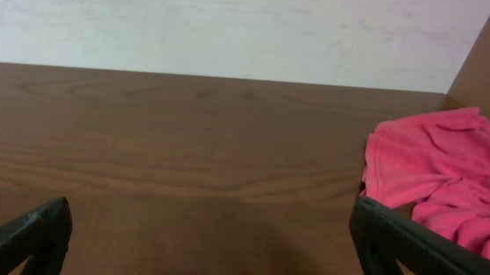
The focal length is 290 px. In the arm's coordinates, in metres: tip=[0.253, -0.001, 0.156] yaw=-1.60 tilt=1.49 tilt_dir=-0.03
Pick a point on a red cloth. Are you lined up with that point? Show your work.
Red cloth: pixel (428, 151)
Where the gripper would land, going straight down: below the image
Gap right in the image: about 0.304 m
Gap up in the image: about 0.251 m
Image right, in the arm's axes = (cos(yaw), sin(yaw)) = (cos(-1.60), sin(-1.60)) = (-0.029, -1.000)
Image up, in the arm's axes = (-sin(yaw), cos(yaw)) = (1.000, -0.029)
Move = gap right * image right + gap up * image up = 0.304 * (-0.029, -1.000) + 0.251 * (1.000, -0.029) = (0.242, -0.311) m
New position = tip + move = (0.253, -0.001) + (0.242, -0.311) = (0.495, -0.312) m
Length of the move = sqrt(0.242^2 + (-0.311)^2) = 0.394 m
Lined up (within 0.02 m)? 0.394 >= 0.02, so no
